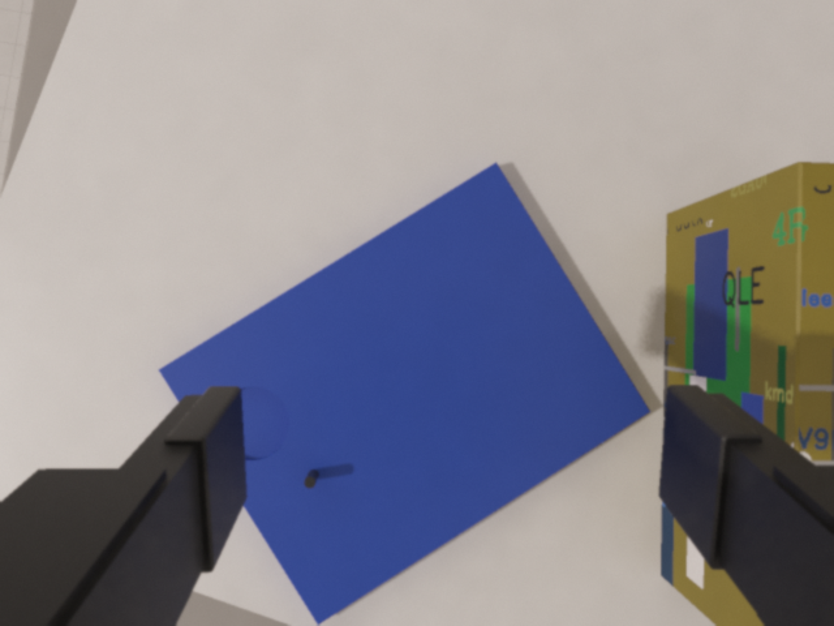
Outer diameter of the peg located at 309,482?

5mm

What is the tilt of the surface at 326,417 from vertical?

90°

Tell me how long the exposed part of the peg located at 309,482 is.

15mm

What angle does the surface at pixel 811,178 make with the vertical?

90°

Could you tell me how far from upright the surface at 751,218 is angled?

0°

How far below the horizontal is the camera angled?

87°

